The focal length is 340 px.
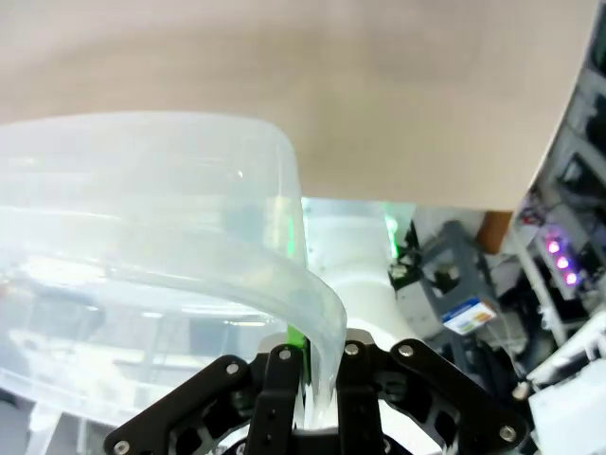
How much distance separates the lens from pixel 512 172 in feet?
1.16

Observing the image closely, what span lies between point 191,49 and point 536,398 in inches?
61.65

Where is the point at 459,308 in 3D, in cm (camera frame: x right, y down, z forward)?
(67.9, 32.1, 136.8)

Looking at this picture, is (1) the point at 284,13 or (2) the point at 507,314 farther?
(2) the point at 507,314

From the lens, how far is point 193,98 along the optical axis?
0.948 ft

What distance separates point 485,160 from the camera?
344mm

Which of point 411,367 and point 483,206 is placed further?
point 483,206

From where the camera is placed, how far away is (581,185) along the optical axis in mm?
1151

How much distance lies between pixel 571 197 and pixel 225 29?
157.7cm

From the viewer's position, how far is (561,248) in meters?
1.52

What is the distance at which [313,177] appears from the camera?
35.9 cm

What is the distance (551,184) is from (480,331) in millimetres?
1254

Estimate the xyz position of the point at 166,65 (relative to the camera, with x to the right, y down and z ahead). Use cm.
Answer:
(-12.1, -14.9, 26.3)

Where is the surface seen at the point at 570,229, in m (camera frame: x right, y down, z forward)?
(1.111, -0.019, 1.126)

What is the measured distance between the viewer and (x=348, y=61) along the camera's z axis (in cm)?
26.9

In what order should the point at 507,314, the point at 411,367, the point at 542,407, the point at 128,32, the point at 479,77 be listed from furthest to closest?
the point at 507,314 > the point at 542,407 > the point at 479,77 > the point at 128,32 > the point at 411,367

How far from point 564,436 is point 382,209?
4.262 feet

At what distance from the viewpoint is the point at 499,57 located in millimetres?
258

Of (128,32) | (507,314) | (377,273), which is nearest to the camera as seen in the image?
(128,32)

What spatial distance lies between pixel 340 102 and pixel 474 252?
146.1 centimetres

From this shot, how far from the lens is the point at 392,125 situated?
1.038 feet

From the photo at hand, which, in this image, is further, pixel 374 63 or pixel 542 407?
pixel 542 407

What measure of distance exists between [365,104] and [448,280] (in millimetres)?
1380
